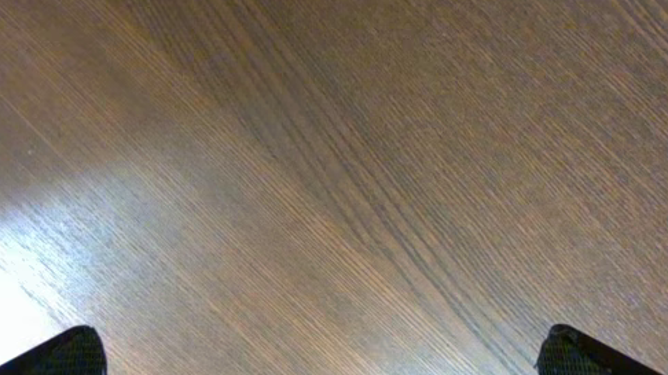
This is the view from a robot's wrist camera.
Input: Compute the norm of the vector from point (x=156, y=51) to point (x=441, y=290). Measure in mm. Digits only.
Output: 208
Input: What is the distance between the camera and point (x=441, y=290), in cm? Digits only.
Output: 24.9
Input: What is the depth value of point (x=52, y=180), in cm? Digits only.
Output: 27.8
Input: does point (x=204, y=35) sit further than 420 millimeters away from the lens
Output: no
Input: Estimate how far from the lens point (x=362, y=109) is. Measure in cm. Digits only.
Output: 23.5
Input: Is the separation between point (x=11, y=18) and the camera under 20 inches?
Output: yes
